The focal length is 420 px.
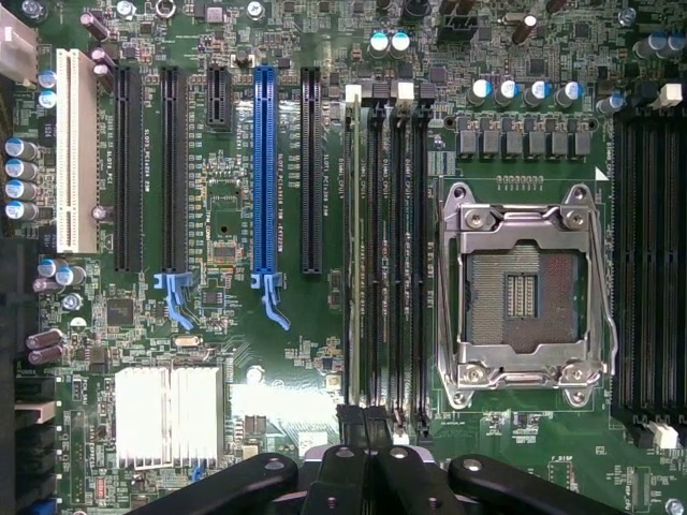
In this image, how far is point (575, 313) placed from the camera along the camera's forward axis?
19.3 centimetres

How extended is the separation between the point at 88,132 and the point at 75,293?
0.07m

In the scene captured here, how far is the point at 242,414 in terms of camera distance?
0.19 m

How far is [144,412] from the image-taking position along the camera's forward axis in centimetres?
18.3

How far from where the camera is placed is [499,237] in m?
0.19

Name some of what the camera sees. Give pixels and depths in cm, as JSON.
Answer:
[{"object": "ram", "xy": [351, 247], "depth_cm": 19.0}, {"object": "empty processor socket", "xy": [524, 295], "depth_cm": 19.3}]

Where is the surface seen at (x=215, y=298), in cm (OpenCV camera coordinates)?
(-5.8, 1.7, 19.2)

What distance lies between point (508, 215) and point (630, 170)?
0.06 meters

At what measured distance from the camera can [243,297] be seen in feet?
0.63

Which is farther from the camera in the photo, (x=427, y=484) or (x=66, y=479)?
(x=66, y=479)

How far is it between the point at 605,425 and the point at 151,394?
0.683 ft

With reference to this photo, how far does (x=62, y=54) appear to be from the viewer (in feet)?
0.58

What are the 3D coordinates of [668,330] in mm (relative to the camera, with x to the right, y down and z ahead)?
(151, 32, 194)

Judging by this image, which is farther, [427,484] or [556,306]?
[556,306]

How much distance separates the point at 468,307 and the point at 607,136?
103 mm

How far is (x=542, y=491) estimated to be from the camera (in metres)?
0.08

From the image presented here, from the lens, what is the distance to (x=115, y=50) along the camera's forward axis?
190mm

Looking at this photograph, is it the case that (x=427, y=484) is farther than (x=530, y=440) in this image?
No
